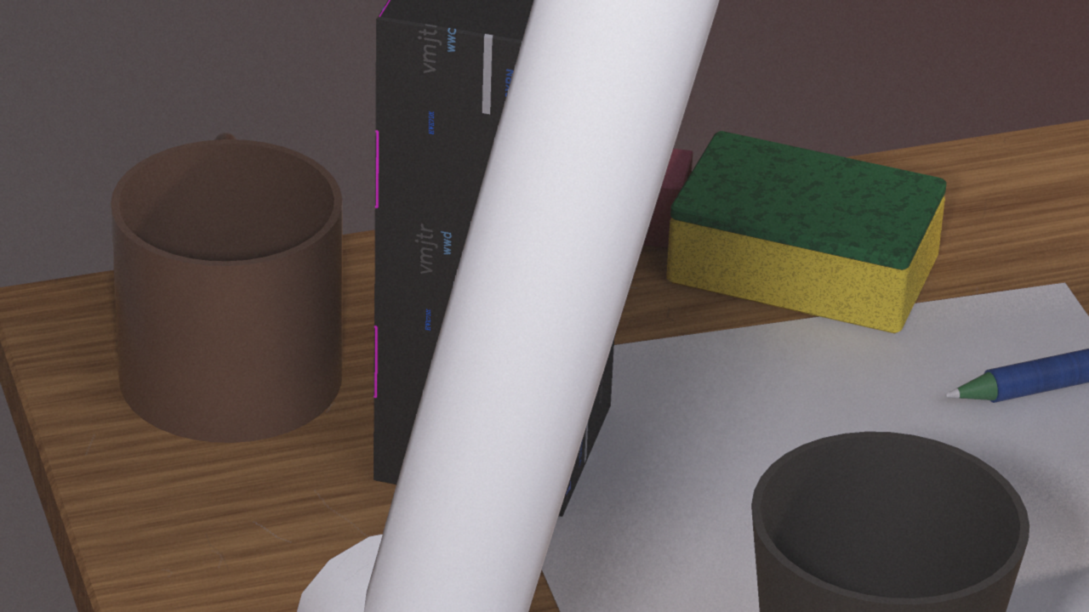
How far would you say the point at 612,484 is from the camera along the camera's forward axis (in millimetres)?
1293

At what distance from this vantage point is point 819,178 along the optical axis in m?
1.400

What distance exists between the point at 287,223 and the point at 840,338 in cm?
22.0

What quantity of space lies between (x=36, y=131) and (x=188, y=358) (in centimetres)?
198.6

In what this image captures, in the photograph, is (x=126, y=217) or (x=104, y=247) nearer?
(x=126, y=217)

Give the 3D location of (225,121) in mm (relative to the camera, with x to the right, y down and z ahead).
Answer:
(-296, -171, 3259)

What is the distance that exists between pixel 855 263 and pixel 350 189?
183.5 centimetres

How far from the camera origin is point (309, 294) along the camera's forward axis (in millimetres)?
1285

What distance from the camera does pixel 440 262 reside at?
122.6 centimetres

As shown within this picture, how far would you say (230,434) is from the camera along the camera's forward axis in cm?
130.4

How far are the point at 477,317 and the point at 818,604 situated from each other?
245 mm

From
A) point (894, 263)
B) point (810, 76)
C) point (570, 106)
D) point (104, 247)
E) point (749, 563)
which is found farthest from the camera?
point (810, 76)

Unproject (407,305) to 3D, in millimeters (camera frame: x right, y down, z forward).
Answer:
(-48, 0, 1240)

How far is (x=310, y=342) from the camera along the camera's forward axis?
51.11 inches

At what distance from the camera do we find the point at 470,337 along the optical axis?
0.890 m

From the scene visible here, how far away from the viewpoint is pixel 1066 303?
1.398 m

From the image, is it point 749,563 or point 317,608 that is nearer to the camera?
point 317,608
